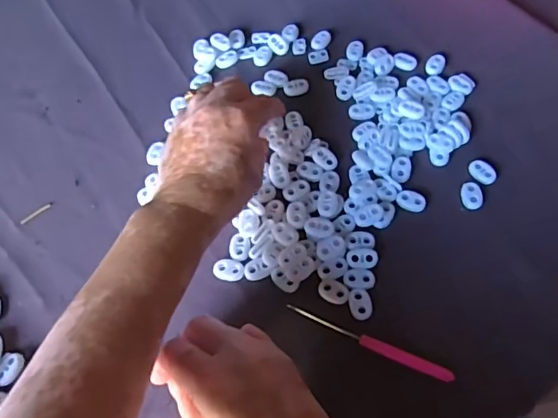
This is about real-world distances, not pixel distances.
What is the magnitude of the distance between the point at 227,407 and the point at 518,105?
33.6 centimetres

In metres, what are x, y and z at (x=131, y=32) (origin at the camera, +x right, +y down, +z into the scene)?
(-0.150, -0.181, 0.520)

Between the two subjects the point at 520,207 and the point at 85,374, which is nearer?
the point at 85,374

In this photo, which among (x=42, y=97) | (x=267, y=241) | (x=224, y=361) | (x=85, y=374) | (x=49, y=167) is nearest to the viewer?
(x=85, y=374)

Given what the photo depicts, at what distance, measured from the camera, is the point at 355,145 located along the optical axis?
41.3cm

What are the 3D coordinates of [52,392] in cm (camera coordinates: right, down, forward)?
(-9.5, 7.7, 21.5)

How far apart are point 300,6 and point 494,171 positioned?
25.8 centimetres

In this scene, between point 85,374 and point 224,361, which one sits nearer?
point 85,374

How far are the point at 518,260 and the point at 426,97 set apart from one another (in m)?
0.16

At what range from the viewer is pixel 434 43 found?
464 millimetres

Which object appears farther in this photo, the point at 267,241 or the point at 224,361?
the point at 267,241

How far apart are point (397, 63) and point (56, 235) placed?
32.6cm

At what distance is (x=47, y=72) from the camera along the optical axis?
0.51 m

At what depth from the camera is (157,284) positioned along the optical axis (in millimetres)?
264

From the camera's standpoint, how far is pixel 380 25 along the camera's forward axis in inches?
18.90

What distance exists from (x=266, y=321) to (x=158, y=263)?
0.11 metres

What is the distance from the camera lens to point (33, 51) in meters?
0.52

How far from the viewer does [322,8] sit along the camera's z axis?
501mm

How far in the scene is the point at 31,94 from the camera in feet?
1.60

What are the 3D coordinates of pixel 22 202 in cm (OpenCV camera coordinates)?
(-21.1, -0.5, 42.5)

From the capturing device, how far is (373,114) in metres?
0.43

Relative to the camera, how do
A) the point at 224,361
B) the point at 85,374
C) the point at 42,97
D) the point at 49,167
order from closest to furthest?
the point at 85,374 < the point at 224,361 < the point at 49,167 < the point at 42,97

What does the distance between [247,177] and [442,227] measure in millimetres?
155
